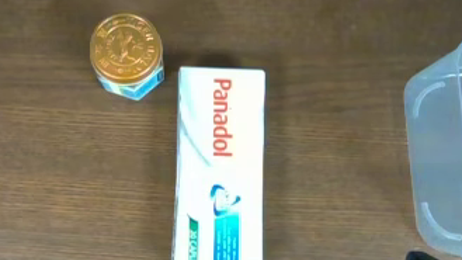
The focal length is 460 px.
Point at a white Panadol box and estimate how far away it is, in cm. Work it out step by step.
Location: (218, 217)
Edge pixels: (177, 173), (261, 175)
Apparent span = sqrt((261 - 177)^2 + (175 - 173)^2) = 84 px
Actual span: about 4.8 cm
Depth = focal length * actual span / apparent span = 460 * 4.8 / 84 = 26.3 cm
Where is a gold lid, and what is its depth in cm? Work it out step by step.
Location: (125, 45)
Edge pixels: (90, 48), (162, 48)
Apparent span = 162 - 90 = 72 px
Actual span: about 3.9 cm
Depth = focal length * actual span / apparent span = 460 * 3.9 / 72 = 24.9 cm
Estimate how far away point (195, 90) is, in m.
0.27
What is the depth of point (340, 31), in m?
0.31
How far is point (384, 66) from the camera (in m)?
0.30
